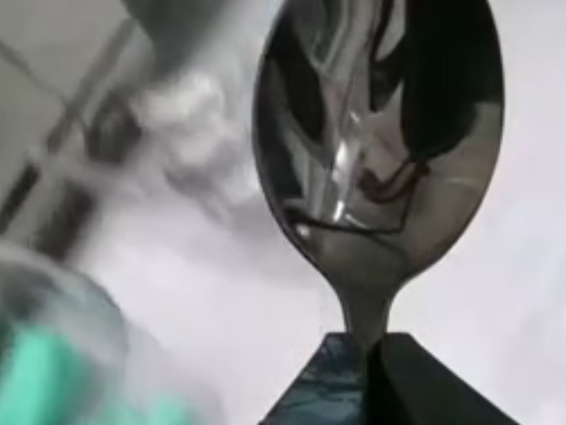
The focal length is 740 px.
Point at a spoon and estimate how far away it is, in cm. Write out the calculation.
Location: (381, 73)
Opposite edges: (254, 133), (501, 133)
Apparent size = 501 - 254 = 247 px
Actual size ≈ 3.7 cm
Distance from the camera = focal length · actual size / apparent size = 740 · 3.7 / 247 = 11.1 cm
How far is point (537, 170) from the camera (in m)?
0.34
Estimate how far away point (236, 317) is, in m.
0.37
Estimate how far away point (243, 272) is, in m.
0.38
